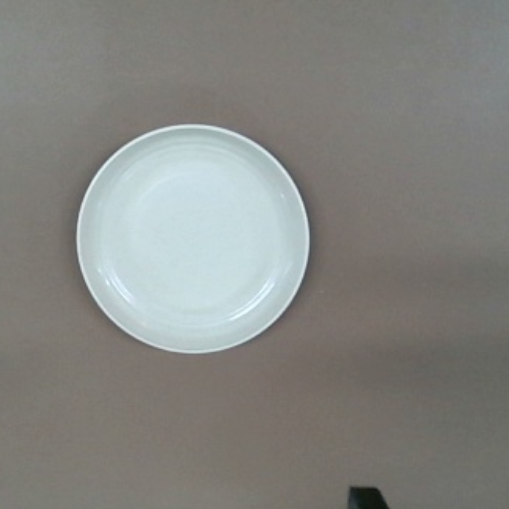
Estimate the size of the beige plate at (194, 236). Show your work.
True size ≈ 20.1 cm
Opposite edges: (111, 157), (275, 321)
Apparent size = √((275 - 111)² + (321 - 157)²) = 232 px
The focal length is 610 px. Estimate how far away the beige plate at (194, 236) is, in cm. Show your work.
Distance = focal length · true size / apparent size = 610 · 20.1 / 232 = 52.8 cm
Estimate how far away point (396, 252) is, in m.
0.55
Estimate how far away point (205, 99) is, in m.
0.52
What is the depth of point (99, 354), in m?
0.57
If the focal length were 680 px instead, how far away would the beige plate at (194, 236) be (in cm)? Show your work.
Distance = focal length · true size / apparent size = 680 · 20.1 / 232 = 58.9 cm
